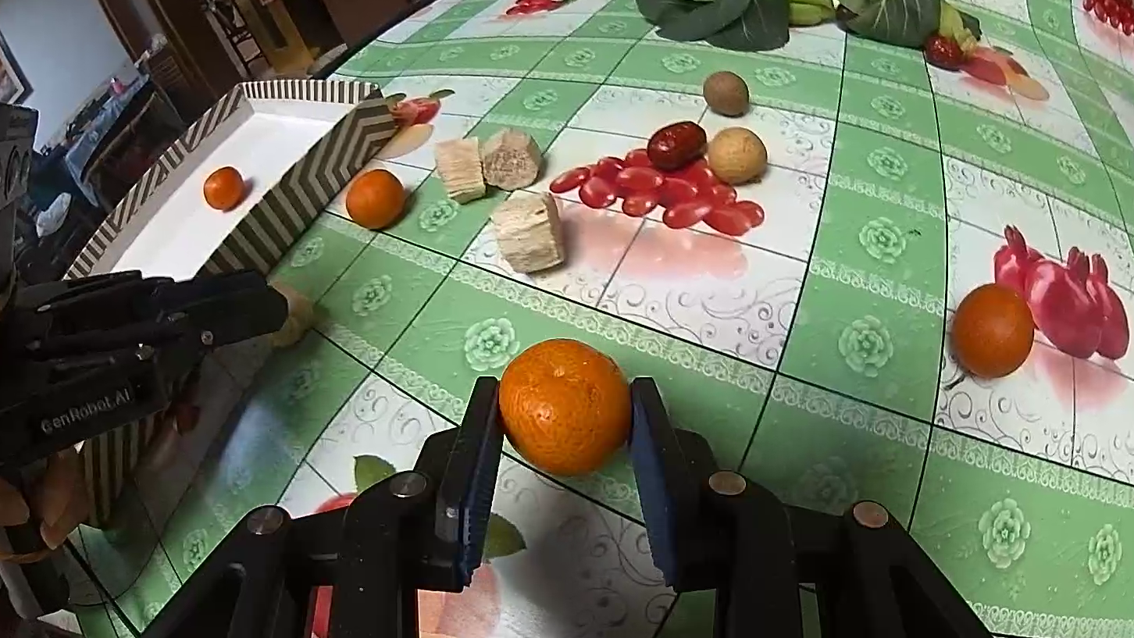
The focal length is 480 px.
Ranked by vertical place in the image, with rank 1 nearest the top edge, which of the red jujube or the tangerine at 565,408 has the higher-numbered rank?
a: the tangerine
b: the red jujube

a

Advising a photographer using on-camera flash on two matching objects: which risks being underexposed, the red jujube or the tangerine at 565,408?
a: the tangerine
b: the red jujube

b

